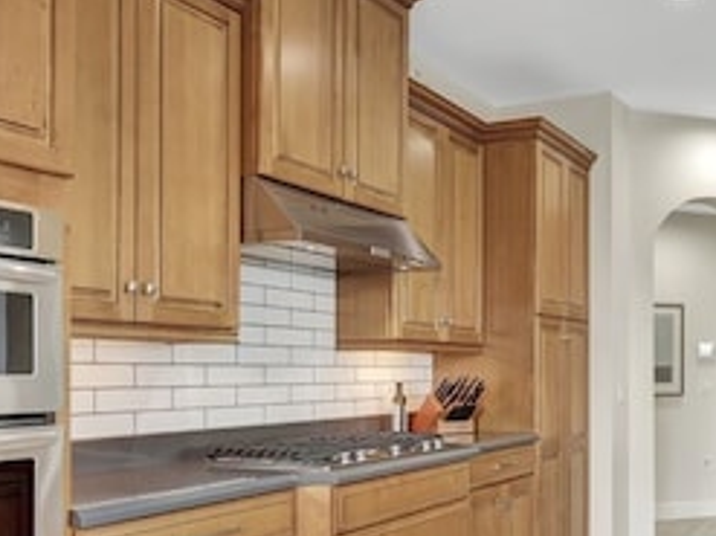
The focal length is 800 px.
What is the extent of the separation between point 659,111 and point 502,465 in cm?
276

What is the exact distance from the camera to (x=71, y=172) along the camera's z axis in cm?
210

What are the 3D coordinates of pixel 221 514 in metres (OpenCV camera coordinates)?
(-0.37, 0.70, 2.34)

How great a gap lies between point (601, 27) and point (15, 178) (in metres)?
2.90

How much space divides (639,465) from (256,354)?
2.75 m

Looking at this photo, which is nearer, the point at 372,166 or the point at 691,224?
the point at 372,166

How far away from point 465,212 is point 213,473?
2140 millimetres

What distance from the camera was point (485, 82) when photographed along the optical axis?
16.0 feet

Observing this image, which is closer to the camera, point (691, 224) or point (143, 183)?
point (143, 183)

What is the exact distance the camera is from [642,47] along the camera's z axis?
4.14 meters

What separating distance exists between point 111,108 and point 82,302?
21.6 inches

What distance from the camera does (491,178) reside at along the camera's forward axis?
4407 millimetres

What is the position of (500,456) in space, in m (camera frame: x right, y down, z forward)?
(0.68, 0.90, 3.70)

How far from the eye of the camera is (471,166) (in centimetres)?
434

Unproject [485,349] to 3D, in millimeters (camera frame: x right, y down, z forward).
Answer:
(705, 443, 4292)

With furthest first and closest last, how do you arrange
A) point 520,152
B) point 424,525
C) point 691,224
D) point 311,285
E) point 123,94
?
point 691,224 → point 520,152 → point 311,285 → point 424,525 → point 123,94

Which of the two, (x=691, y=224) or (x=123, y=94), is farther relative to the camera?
(x=691, y=224)

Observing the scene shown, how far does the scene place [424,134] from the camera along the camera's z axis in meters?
3.99

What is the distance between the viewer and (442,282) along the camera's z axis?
3.98 meters

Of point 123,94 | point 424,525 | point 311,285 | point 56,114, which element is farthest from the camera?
point 311,285

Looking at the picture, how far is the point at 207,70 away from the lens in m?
2.76

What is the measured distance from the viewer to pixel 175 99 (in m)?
2.66

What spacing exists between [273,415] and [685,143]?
11.2ft
